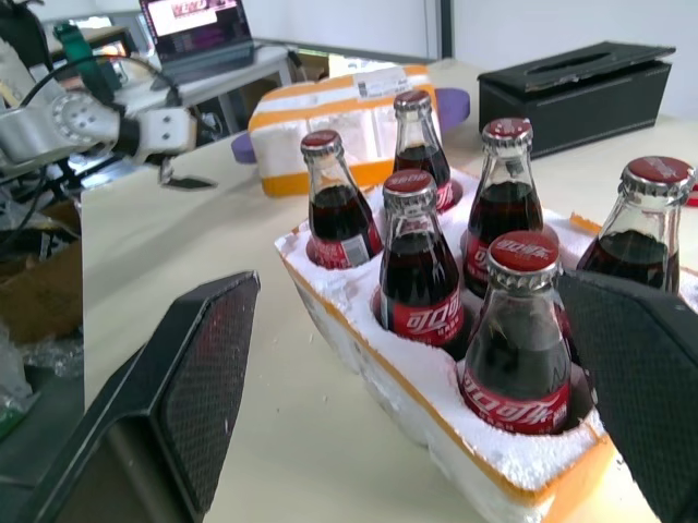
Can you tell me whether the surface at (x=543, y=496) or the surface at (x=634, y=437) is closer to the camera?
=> the surface at (x=634, y=437)
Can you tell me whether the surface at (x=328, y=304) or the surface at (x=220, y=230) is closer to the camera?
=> the surface at (x=328, y=304)
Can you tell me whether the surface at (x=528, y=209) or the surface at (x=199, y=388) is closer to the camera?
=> the surface at (x=199, y=388)
